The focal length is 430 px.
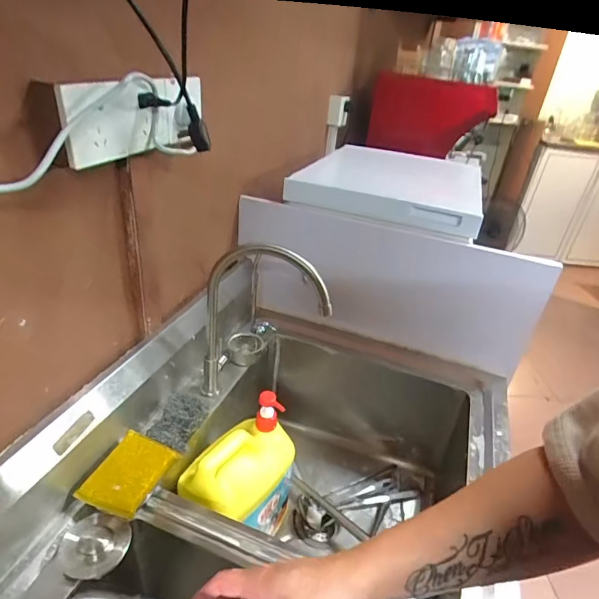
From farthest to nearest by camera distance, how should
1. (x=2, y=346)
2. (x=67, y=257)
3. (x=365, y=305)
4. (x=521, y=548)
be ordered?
(x=365, y=305) > (x=67, y=257) > (x=2, y=346) > (x=521, y=548)

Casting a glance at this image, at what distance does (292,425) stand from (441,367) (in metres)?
0.399

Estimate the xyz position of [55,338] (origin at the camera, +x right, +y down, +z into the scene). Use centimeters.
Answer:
(-33.2, 5.3, 58.3)

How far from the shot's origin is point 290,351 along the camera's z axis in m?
1.058

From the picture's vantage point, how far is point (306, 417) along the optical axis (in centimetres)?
108.1

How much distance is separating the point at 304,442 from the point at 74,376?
0.613 m

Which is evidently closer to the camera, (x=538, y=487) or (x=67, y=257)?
(x=538, y=487)

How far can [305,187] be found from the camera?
2.936 feet

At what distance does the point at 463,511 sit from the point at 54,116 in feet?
1.862

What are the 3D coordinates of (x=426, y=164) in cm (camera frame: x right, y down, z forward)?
(39.6, -41.8, 133.1)

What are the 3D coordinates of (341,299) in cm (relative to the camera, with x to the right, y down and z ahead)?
(10.1, -0.1, 103.9)

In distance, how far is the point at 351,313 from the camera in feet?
3.448

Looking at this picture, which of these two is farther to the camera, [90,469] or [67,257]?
[90,469]

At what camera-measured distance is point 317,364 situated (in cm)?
109.7

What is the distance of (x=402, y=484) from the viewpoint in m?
1.013

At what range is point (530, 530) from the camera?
359mm

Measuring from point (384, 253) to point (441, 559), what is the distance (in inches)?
26.20

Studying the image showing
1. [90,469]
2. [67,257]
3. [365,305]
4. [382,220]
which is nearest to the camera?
[67,257]

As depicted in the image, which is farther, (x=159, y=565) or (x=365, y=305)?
(x=365, y=305)

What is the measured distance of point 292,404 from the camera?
3.605 ft

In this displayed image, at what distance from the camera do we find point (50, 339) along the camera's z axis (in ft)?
1.886

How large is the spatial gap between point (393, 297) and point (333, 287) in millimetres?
142

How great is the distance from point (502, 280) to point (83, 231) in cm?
79.1
